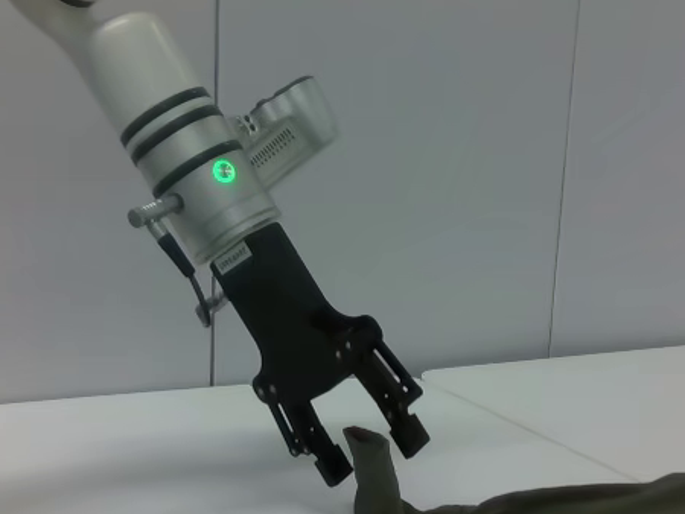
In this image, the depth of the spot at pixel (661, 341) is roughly 111 cm.
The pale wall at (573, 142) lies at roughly 101 cm from the camera.
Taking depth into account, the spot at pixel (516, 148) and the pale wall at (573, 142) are 7 cm apart.
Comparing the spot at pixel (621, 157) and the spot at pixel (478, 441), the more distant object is the spot at pixel (621, 157).
